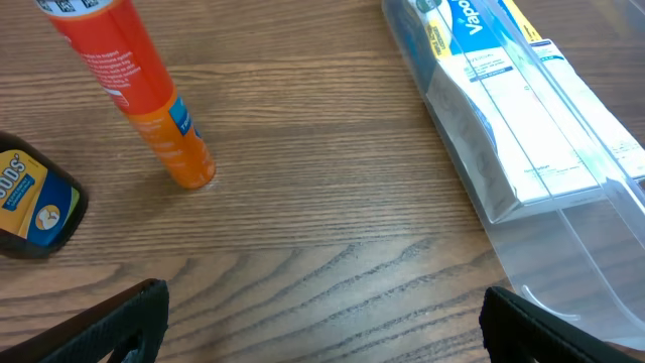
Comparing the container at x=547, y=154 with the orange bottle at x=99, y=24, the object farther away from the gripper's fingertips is the container.
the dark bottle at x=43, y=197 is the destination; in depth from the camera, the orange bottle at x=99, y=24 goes farther
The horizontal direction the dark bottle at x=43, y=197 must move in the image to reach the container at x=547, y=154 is right.
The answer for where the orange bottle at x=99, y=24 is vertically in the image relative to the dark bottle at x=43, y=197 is up.
